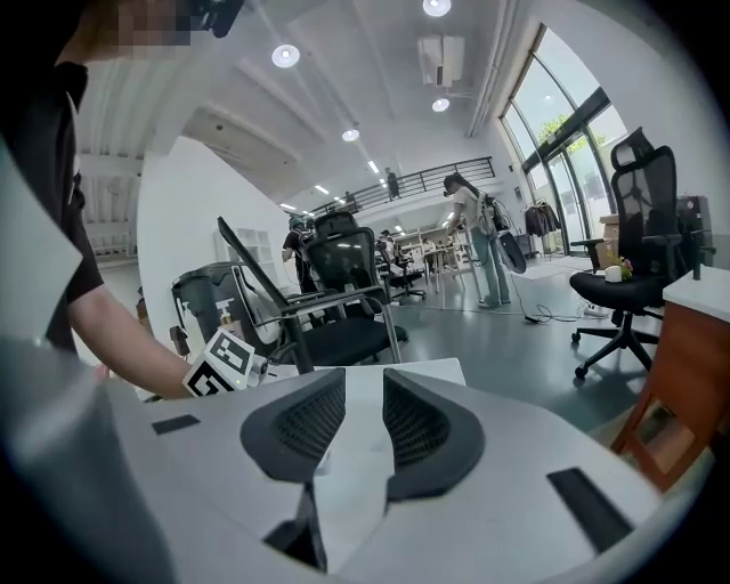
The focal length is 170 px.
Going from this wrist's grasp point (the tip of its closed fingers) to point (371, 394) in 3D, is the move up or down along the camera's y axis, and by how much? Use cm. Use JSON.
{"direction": "down", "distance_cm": 16.1}

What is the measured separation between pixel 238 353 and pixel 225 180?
374.9 centimetres

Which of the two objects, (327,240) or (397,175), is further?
(397,175)

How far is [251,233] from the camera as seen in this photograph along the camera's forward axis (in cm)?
268.6

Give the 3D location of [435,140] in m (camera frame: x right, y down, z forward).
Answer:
(2.393, -5.057, 4.645)

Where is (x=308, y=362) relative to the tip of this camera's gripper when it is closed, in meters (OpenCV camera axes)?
(-0.130, 0.126, 0.274)

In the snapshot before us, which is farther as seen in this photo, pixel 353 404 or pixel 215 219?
pixel 215 219

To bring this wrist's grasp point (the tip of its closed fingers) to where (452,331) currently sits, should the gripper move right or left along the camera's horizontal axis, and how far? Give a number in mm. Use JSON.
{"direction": "right", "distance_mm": 801}

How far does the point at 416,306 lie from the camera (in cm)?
253.0

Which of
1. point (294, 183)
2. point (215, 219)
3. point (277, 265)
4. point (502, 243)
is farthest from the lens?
point (294, 183)

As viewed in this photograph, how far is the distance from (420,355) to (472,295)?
5.090 feet

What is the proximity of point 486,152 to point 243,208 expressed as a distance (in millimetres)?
7270

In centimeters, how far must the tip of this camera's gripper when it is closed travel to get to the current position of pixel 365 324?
77.6

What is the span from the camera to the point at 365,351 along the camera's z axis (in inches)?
23.84

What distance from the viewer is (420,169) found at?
202.93 inches

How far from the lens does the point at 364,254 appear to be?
1.19 m

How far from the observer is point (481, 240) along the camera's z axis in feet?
4.96

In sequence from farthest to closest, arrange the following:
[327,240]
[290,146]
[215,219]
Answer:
1. [290,146]
2. [215,219]
3. [327,240]

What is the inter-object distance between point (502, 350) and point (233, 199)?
413.7 centimetres

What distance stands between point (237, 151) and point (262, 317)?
22.124ft

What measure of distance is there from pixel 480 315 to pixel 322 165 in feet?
23.69

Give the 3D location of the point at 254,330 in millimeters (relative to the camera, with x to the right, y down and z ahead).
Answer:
(-961, 374, 1322)

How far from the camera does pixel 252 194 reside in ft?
9.53

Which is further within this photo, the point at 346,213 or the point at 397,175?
the point at 397,175

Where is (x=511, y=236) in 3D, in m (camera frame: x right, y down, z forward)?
(1.400, -0.486, 1.329)

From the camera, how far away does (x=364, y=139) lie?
517.1cm

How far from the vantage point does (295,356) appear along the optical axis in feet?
1.22
